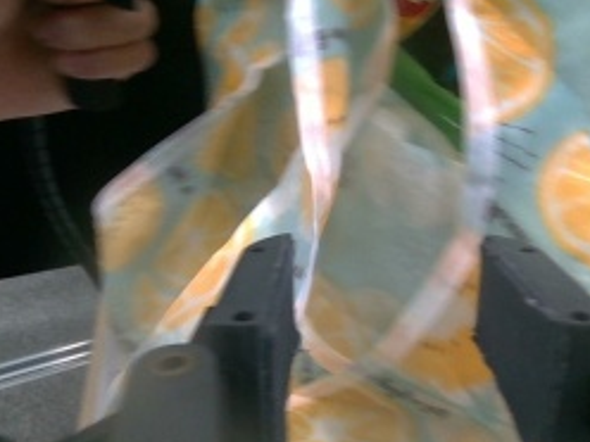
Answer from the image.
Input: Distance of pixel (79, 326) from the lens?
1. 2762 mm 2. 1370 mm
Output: 2
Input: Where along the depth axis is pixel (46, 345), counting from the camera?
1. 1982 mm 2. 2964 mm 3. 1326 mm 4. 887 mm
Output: 3
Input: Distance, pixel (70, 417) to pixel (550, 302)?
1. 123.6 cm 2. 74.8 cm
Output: 1
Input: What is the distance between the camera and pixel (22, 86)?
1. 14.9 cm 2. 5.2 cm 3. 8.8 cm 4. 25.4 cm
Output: 4
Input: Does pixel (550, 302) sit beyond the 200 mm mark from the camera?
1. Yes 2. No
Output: 2
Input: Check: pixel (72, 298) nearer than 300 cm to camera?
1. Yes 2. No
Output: 1
